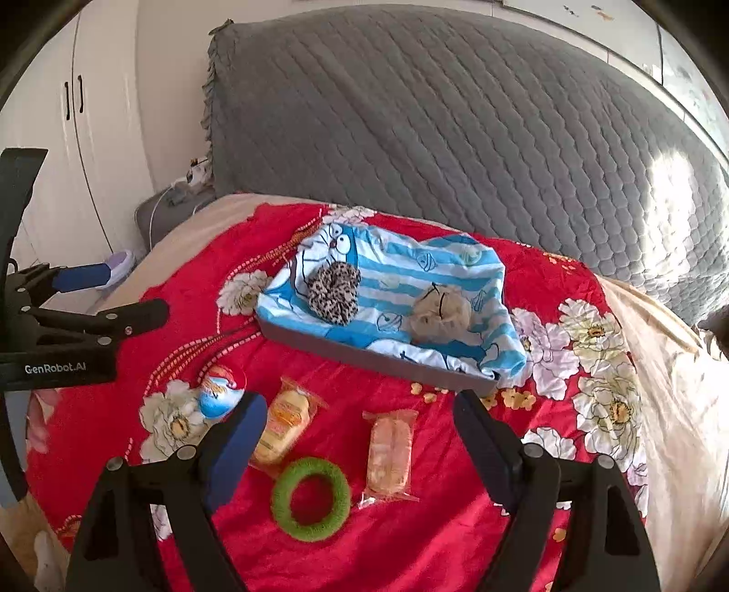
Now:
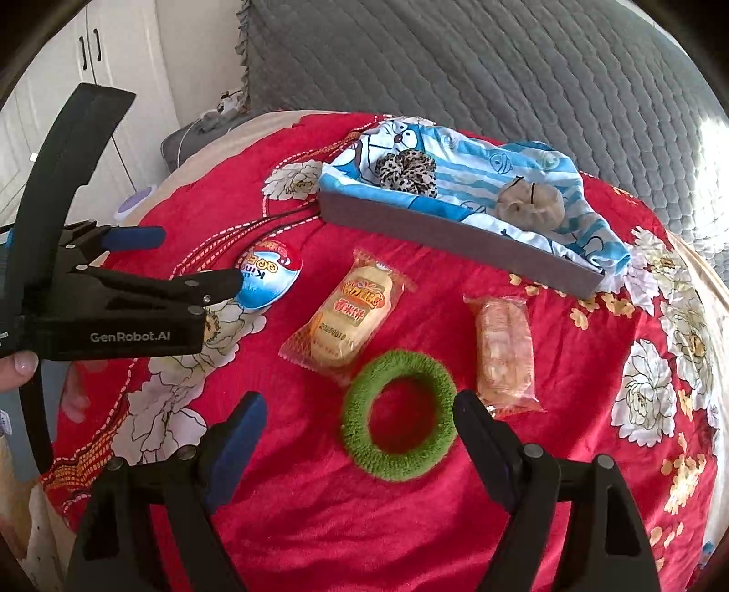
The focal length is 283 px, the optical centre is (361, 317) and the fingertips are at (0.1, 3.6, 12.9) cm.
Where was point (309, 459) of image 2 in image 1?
[254, 524]
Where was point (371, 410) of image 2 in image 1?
[291, 496]
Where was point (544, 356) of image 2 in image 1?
[431, 455]
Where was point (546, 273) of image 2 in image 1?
[444, 382]
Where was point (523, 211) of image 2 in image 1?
[431, 322]
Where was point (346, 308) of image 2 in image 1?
[273, 426]
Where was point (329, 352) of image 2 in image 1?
[263, 457]
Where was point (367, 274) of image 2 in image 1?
[289, 398]
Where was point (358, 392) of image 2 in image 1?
[280, 486]
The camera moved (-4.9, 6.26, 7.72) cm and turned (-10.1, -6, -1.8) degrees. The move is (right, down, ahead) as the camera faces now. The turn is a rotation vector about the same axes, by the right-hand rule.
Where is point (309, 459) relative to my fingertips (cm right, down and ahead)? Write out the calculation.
In image 1: (254, 524)
Lens distortion: too large to triangulate
Estimated depth ≈ 15.1 cm
Right of the camera ≈ -3.1 cm
Down from the camera ≈ 8.5 cm
Offset = (right, down, depth) - fingertips = (-3.1, 8.5, 15.1) - (0.1, 3.6, 12.9) = (-3.2, 4.9, 2.2) cm
Between the fingers? no
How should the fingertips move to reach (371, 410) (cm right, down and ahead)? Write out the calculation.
In image 1: (291, 496)
Lens distortion: too large to triangulate
Estimated depth ≈ 16.9 cm
Right of the camera ≈ 0.6 cm
Down from the camera ≈ 5.8 cm
Offset = (right, down, depth) - fingertips = (0.6, 5.8, 16.9) - (0.1, 3.6, 12.9) = (0.5, 2.2, 4.0) cm
Between the fingers? no
